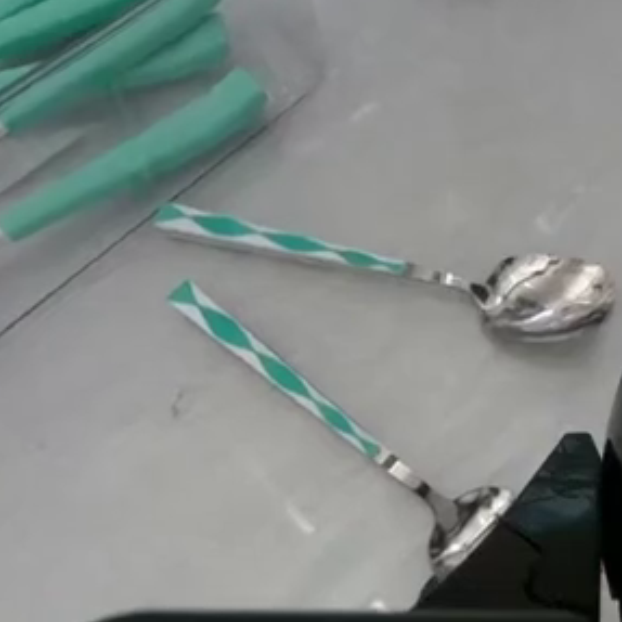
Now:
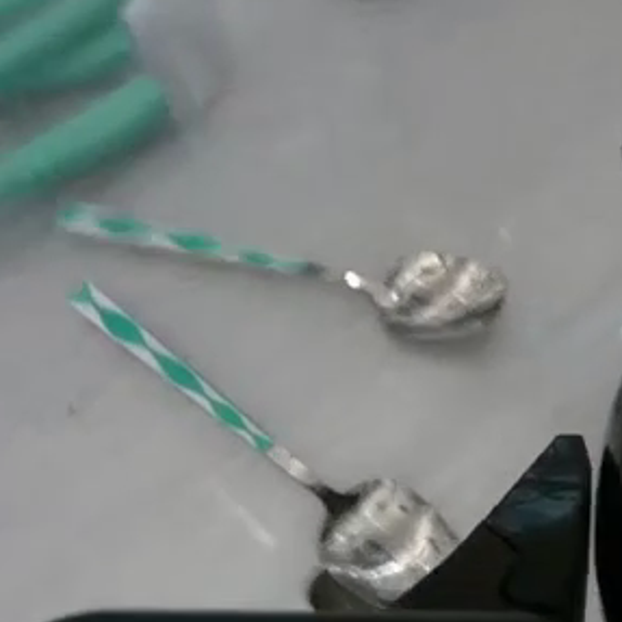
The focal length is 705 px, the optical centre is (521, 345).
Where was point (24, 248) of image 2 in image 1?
[125, 246]
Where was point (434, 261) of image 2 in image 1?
[544, 262]
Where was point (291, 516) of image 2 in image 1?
[401, 523]
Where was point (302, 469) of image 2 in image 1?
[410, 475]
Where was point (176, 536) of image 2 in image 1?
[287, 542]
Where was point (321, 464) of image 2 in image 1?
[430, 471]
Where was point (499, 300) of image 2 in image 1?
[611, 302]
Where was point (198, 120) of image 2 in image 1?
[291, 116]
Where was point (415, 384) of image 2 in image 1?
[521, 389]
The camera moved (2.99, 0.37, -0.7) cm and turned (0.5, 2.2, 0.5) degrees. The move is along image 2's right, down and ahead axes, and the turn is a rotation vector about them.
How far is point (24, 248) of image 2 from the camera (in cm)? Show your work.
Match in image 1: (125, 246)
Lens distortion: too large to triangulate
Depth ≈ 26.8 cm
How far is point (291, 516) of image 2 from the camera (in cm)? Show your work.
Match in image 1: (401, 523)
Lens distortion: small
Corrected for the turn = (401, 523) rotated by (-0.5, -2.2, -0.5) degrees = (374, 532)
Shift in x = 374 - 291 = 83 px
Pixels from centre = 374 - 521 = -147 px
Depth = (focal length × move right - pixels from centre × move ahead) / shift = (705 × 2.99 - (-147) × (-0.7)) / 83 = (2107.95 - 102.9) / 83 = 2005.05 / 83 = 24.2 cm
